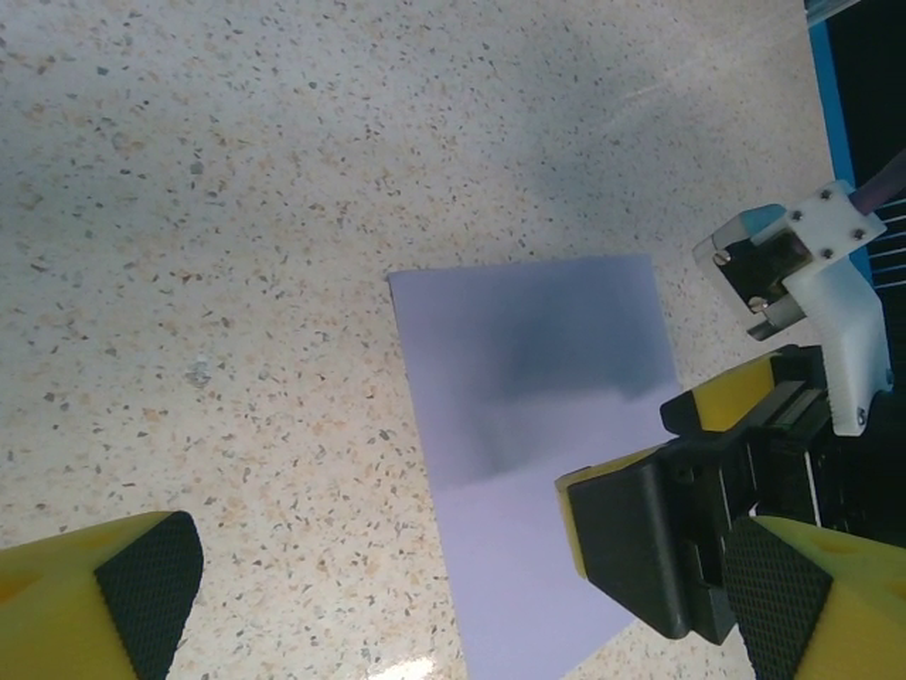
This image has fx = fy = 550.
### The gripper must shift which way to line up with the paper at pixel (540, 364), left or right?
right

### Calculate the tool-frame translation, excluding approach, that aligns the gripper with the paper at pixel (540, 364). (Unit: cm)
right: 3.9 cm, down: 6.4 cm

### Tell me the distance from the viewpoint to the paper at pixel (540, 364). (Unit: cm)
27.7 cm

